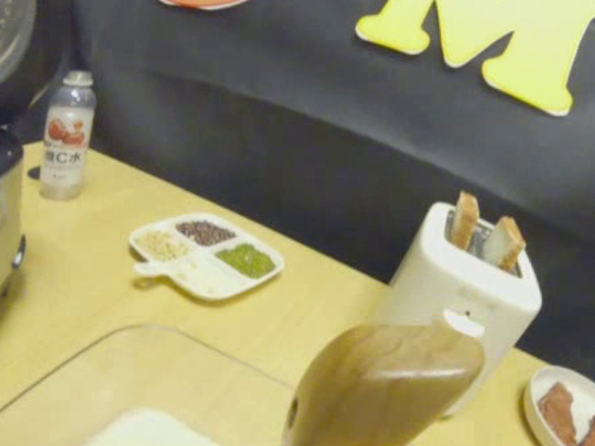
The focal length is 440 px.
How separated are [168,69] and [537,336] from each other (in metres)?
0.834

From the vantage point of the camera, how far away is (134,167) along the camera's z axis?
0.774 meters

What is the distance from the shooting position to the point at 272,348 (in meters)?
0.391

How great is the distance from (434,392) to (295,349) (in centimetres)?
34.6

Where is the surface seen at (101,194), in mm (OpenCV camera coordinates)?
(-286, -57, 584)

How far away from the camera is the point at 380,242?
26.59 inches

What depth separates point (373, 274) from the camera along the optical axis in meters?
0.689

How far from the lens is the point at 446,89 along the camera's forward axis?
59.9 centimetres

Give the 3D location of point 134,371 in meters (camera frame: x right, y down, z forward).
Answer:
(-0.130, 0.128, 0.301)

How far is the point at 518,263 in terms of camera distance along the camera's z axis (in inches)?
15.34

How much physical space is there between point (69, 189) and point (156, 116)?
0.280 m

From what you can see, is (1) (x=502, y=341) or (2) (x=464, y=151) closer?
(1) (x=502, y=341)

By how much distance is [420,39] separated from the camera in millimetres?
594

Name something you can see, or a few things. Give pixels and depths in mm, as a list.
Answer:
- wooden spoon (377, 404): 75 mm

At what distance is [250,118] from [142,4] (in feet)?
1.174

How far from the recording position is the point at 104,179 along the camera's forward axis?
63.8 centimetres

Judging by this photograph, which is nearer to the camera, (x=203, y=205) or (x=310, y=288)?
(x=310, y=288)

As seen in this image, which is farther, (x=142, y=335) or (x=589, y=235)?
(x=589, y=235)
